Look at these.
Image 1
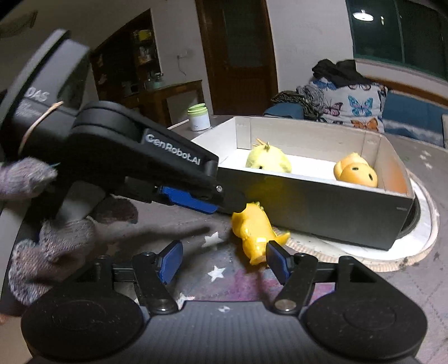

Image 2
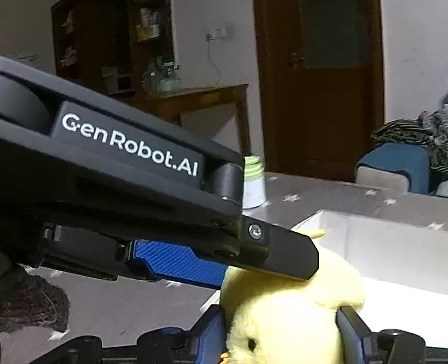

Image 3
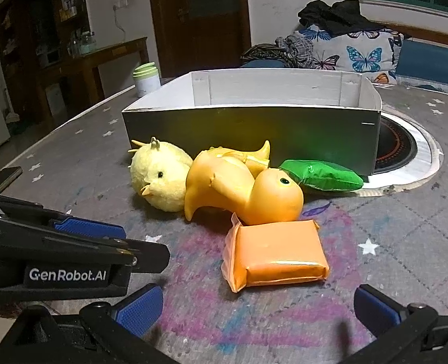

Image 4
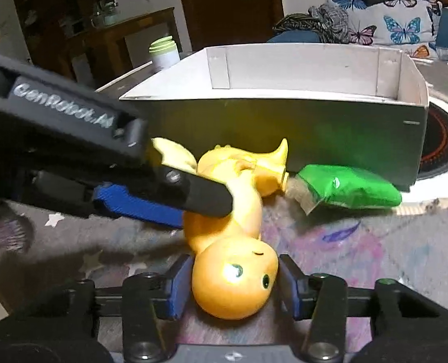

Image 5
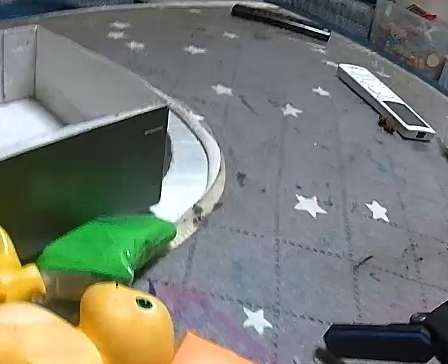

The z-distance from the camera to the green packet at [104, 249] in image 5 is 20.6 cm.
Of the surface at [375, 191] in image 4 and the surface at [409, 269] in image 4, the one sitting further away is the surface at [375, 191] in image 4.
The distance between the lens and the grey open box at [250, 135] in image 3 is 28.7 cm.
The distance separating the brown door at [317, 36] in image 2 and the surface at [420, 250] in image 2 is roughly 230.3 cm.
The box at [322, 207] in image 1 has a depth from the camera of 18.2 cm.
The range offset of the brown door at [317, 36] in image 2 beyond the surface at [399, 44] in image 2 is 52.8 cm.
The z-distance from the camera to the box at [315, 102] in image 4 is 20.2 cm.
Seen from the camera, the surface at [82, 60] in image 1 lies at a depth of 8.7 cm.
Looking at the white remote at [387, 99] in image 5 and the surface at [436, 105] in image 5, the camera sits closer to the white remote at [387, 99] in image 5.
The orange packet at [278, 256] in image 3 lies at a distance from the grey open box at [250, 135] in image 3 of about 14.4 cm.
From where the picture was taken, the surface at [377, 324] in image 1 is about 3.7 cm away.
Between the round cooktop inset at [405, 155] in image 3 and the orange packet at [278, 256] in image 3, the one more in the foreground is the orange packet.
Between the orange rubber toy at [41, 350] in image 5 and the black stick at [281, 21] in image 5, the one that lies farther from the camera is the black stick.
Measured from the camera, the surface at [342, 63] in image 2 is 227.4 cm away.
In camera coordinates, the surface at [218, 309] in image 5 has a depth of 23.2 cm.
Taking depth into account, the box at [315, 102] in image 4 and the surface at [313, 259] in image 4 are 10.8 cm apart.
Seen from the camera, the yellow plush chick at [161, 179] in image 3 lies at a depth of 24.5 cm.
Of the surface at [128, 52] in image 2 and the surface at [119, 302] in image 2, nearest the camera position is the surface at [119, 302] in image 2.
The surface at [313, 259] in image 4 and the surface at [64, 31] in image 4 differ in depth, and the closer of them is the surface at [313, 259] in image 4.
